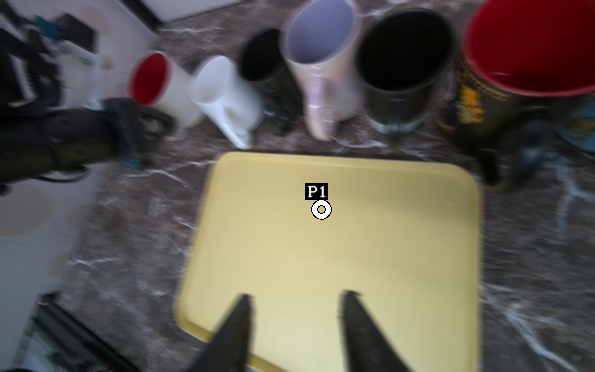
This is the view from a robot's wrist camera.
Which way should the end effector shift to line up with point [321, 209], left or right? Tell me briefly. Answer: It's right for point [321, 209].
